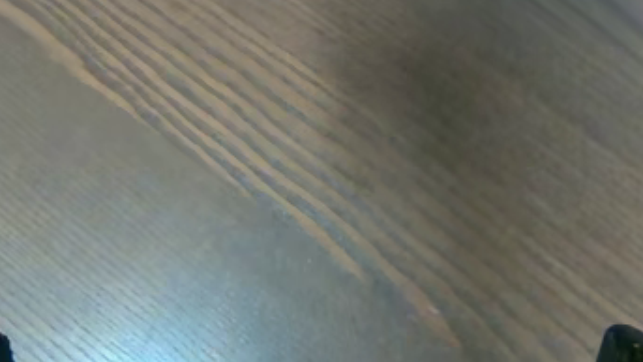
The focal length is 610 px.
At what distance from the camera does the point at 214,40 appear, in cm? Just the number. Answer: 33.9
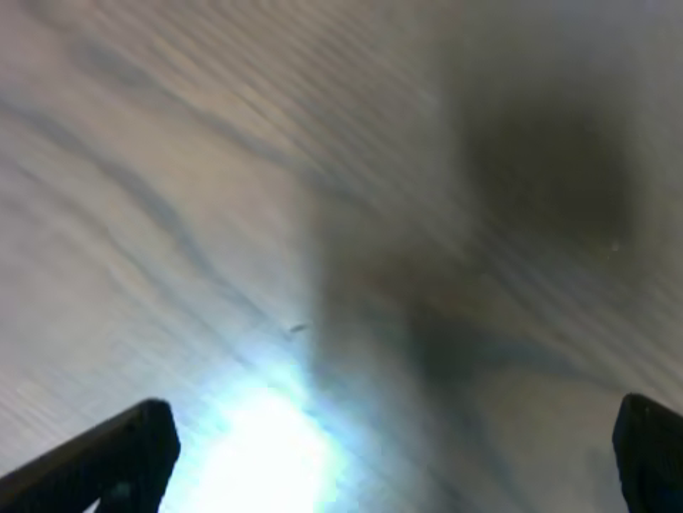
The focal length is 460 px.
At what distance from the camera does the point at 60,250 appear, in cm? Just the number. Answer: 20.0
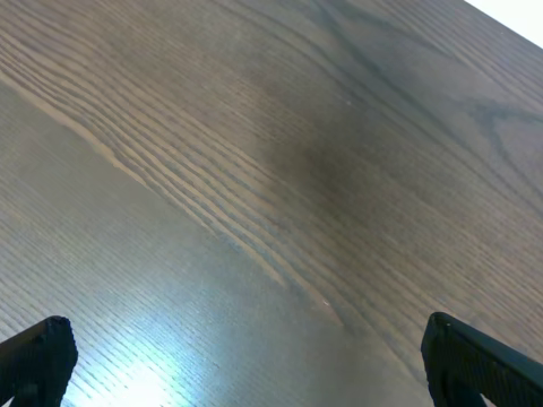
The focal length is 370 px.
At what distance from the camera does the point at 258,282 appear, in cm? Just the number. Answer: 32.7
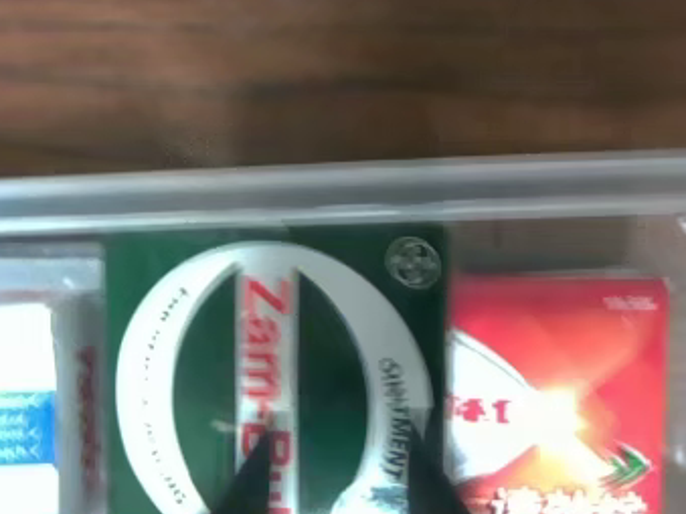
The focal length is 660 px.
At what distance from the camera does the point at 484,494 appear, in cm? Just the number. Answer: 13.7
